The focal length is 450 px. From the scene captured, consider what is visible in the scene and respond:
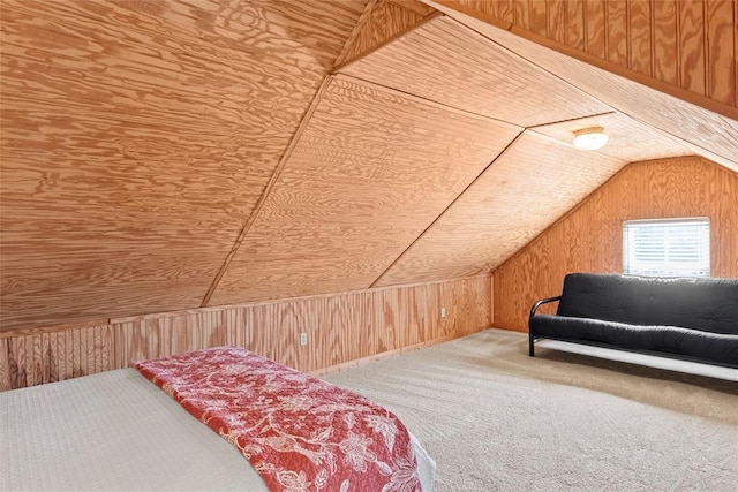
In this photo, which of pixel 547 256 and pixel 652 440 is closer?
pixel 652 440

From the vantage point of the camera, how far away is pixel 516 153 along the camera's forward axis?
3434mm

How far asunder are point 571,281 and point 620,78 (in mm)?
3501

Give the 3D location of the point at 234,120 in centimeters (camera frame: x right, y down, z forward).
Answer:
(-60, -57, 204)

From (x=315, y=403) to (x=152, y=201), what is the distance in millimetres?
1309

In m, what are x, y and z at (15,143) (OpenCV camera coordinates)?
(-1.30, -0.38, 1.68)

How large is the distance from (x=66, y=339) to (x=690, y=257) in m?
5.12

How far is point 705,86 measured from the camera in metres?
1.04

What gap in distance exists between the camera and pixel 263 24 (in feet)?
5.69

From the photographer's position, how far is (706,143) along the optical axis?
83.6 inches

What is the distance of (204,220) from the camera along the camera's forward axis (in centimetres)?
250

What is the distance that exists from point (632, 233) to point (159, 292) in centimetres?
442

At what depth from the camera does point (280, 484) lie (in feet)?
3.89

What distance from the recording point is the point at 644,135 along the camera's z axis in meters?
3.34

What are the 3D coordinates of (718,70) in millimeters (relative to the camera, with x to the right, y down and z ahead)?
(782, -392, 1016)

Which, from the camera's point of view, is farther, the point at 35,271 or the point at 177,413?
the point at 35,271

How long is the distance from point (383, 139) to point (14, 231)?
1.84 metres

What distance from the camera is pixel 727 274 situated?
407cm

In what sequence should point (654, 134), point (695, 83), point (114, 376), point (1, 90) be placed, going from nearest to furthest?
point (695, 83) < point (1, 90) < point (114, 376) < point (654, 134)

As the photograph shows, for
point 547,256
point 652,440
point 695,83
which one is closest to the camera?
point 695,83

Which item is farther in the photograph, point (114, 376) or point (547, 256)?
point (547, 256)

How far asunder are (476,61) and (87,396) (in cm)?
221

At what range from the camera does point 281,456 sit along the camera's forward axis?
1275 mm
